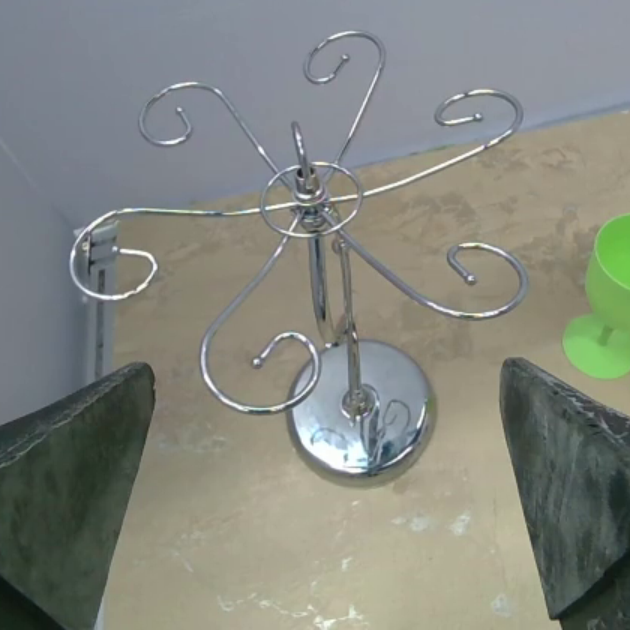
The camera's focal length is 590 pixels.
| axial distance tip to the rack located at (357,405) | 20.8 cm. |
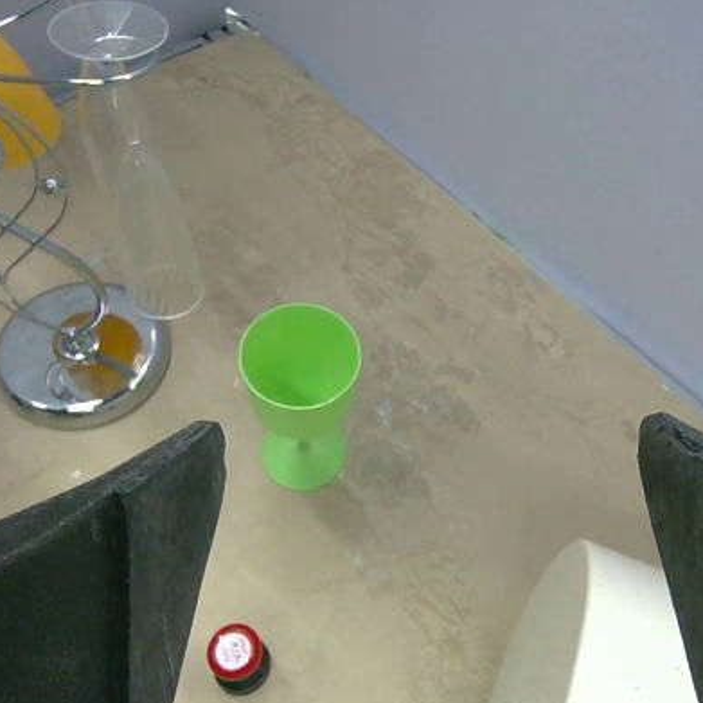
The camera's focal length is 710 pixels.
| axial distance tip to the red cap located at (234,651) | 5.4 cm. |
